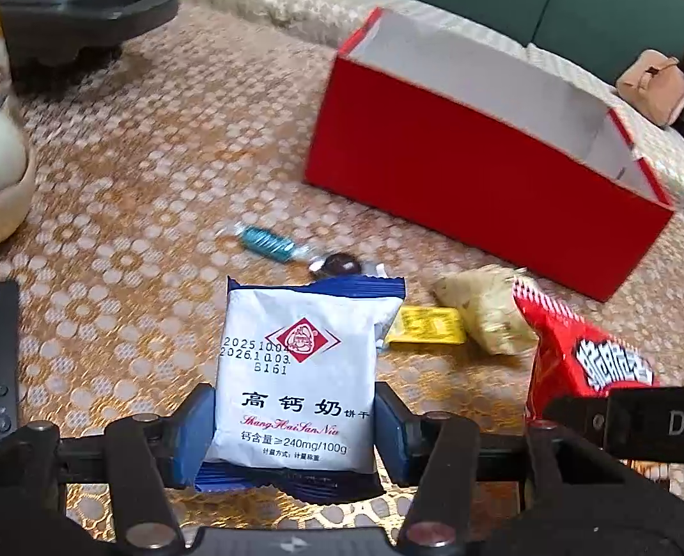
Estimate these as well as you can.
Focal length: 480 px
how far apart the spot at pixel column 29, row 457 and the point located at column 61, row 7
Report lengths in inches. Leave out the unit. 15.7
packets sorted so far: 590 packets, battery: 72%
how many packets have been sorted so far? 590 packets have been sorted so far.
I wonder if the spot at pixel column 42, row 132 is further away from the camera than the spot at pixel column 29, row 457. Answer yes or no. Yes
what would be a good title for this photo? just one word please snacks
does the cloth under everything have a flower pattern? yes, it's floral
Does the camera see the spot at pixel column 587, row 81 at a greater distance than the spot at pixel column 254, row 335? Answer yes or no. Yes
the spot at pixel column 401, row 466 or the point located at column 61, row 7 nearer to camera spot at pixel column 401, row 466
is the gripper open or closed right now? it's closed around a white and blue packet.
